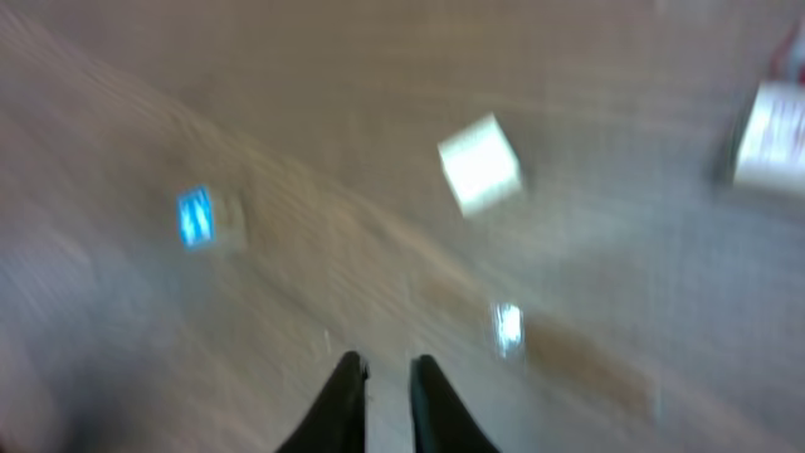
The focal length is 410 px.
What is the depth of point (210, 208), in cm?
26.8
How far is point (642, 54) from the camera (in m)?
0.199
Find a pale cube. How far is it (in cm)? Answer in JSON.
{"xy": [479, 164], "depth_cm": 19.4}
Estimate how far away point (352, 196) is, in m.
0.258
